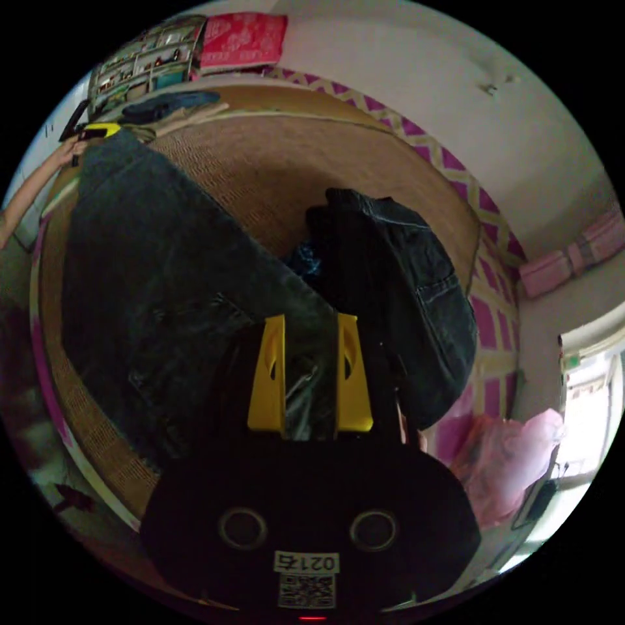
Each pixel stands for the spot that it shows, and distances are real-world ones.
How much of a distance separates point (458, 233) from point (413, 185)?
0.309 metres

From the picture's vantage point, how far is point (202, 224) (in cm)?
26.9

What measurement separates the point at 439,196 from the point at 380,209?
87.4 cm

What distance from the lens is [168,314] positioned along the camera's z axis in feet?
0.708

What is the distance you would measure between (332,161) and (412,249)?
447 millimetres

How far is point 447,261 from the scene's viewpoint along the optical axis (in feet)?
1.124

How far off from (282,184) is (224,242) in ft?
0.722

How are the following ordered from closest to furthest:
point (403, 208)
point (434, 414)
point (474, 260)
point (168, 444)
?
point (168, 444)
point (434, 414)
point (403, 208)
point (474, 260)

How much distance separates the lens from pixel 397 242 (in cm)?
25.5

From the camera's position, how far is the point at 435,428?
0.328m

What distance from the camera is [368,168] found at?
532 millimetres

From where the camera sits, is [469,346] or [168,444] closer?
[168,444]

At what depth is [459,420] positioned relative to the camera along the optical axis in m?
0.363

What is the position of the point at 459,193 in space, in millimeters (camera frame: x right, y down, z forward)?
(1243, -1063, 1067)

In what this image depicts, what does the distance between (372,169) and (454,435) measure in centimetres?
90.2

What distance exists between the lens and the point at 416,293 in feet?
0.805

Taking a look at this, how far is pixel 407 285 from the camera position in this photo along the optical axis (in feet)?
0.748

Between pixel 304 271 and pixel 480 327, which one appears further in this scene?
pixel 480 327

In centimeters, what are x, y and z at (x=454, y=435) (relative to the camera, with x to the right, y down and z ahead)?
(36.9, 30.7, 34.4)

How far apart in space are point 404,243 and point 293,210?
22.7cm

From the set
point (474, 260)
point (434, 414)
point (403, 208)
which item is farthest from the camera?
point (474, 260)

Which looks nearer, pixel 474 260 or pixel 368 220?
pixel 368 220

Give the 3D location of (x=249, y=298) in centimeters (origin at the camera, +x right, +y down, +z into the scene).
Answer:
(-8.8, -2.7, 24.4)
